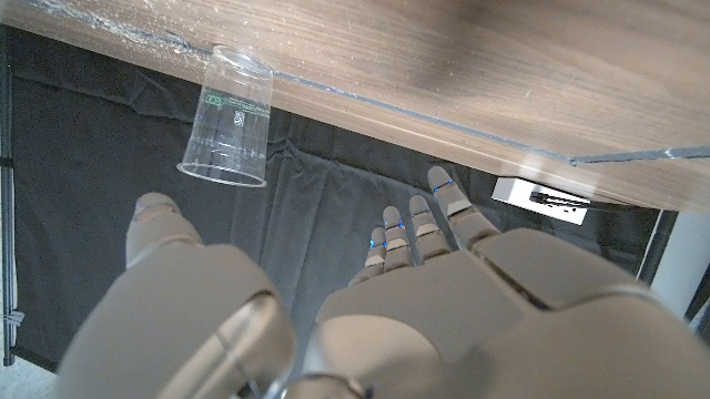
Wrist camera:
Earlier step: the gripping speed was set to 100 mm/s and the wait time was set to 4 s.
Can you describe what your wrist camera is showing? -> A robotic hand with beige fingers reaches toward a clear plastic cup at a wood-grain table, with black fabric behind and a white box-like object to the right.
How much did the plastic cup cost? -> The photo can't tell me that.
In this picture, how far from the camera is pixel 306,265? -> 58.0 cm
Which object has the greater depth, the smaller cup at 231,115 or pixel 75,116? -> pixel 75,116
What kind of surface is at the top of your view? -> It is a light brown wood-grain tabletop.
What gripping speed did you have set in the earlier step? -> 100 mm/s
